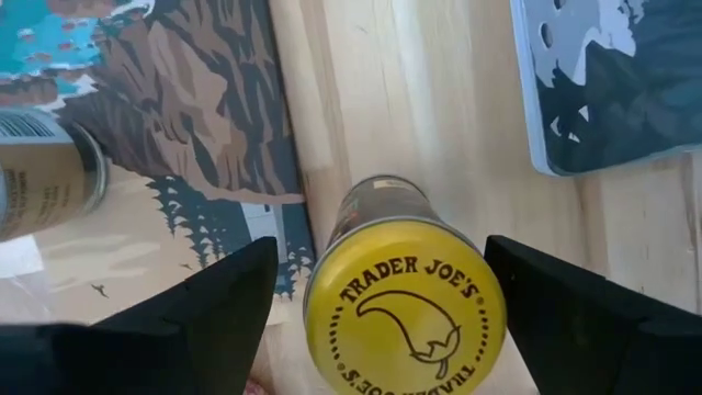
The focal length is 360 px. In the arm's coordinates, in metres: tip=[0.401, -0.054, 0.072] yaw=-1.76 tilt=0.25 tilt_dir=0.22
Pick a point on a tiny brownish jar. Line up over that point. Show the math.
Tiny brownish jar: pixel (52, 158)
Where the gripper would land: (384, 257)
Error right in the image: about -0.146 m
Error up in the image: about 0.028 m
Image right, in the arm's axes = (cos(yaw), sin(yaw)) = (cos(-1.76), sin(-1.76)) = (-0.188, -0.982)
Image up, in the arm's axes = (-sin(yaw), cos(yaw)) = (0.982, -0.188)
Move = error right * image right + error up * image up = -0.146 * (-0.188, -0.982) + 0.028 * (0.982, -0.188) = (0.055, 0.138) m
New position = tip + move = (0.401, -0.054) + (0.055, 0.138) = (0.456, 0.084) m
Length of the move = sqrt(0.055^2 + 0.138^2) = 0.149 m
Lined up before the move (within 0.02 m)? 0.149 >= 0.02, so no
